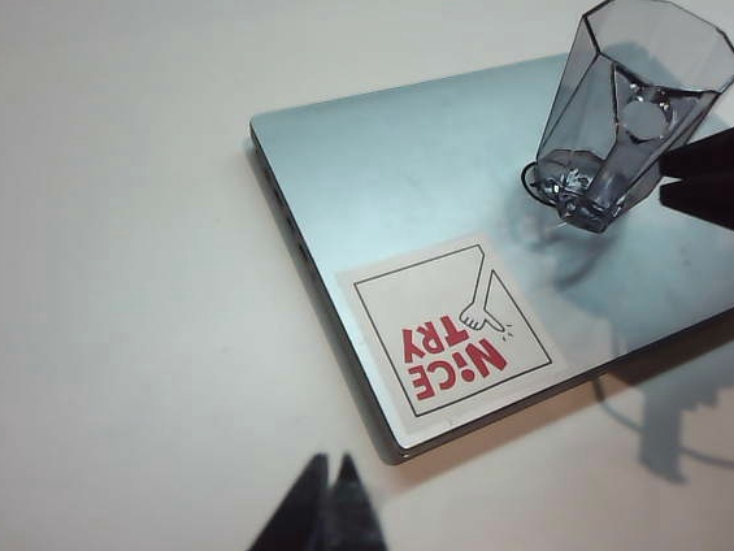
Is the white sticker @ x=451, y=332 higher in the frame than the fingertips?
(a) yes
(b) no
a
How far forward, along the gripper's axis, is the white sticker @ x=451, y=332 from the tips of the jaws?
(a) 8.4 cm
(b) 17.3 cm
b
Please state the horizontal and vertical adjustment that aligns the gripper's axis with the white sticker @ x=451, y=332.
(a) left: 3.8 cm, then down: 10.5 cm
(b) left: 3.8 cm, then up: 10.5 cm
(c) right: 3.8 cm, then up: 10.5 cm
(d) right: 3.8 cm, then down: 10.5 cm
d
